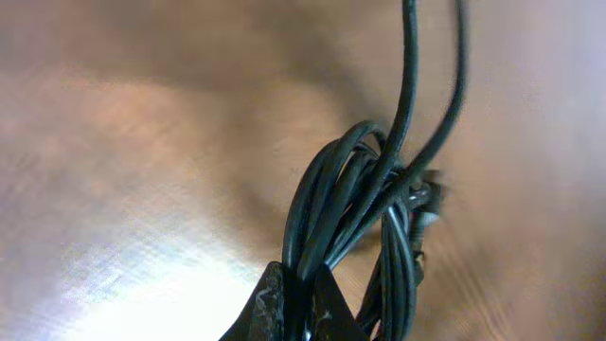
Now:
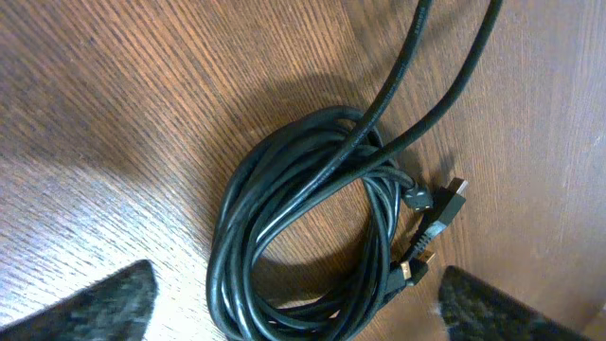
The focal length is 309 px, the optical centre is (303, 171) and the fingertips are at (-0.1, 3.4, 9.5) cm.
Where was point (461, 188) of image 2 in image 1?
[440, 177]
